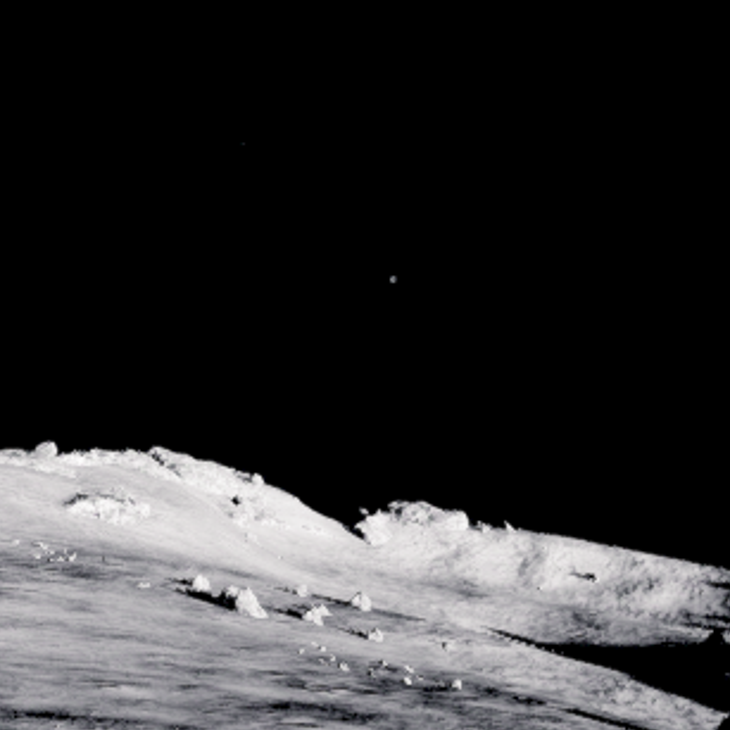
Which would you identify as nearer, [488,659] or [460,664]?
[460,664]

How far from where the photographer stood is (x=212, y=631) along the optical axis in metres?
26.7

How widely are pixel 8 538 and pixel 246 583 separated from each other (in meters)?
16.6

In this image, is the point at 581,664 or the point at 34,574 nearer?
the point at 34,574

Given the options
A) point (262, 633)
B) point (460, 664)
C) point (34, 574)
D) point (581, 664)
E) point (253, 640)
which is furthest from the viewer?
point (581, 664)

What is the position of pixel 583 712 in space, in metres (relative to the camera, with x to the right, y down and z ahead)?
(7.32, 12.17, 26.54)

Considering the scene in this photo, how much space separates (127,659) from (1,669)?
13.7 ft

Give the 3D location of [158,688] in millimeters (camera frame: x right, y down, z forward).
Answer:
(-4133, 6543, 14116)

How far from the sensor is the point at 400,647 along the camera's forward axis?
37.8m

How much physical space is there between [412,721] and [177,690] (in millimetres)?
5344

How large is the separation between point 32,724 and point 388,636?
34066 millimetres

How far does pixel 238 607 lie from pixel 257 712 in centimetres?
2289

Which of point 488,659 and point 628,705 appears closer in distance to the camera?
point 628,705

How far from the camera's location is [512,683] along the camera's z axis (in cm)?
3417

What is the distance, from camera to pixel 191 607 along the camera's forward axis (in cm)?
3356

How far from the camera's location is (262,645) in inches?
1007

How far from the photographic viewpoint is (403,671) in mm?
26894

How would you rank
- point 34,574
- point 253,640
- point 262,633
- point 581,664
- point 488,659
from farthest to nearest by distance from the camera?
point 581,664 > point 488,659 > point 34,574 > point 262,633 > point 253,640

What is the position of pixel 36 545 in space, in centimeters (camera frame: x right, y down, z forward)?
(-2083, 1172, 4459)

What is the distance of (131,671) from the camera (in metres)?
15.3

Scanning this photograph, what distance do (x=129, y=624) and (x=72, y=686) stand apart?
38.1ft

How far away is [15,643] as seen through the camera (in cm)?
1583

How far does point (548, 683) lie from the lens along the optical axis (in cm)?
3830
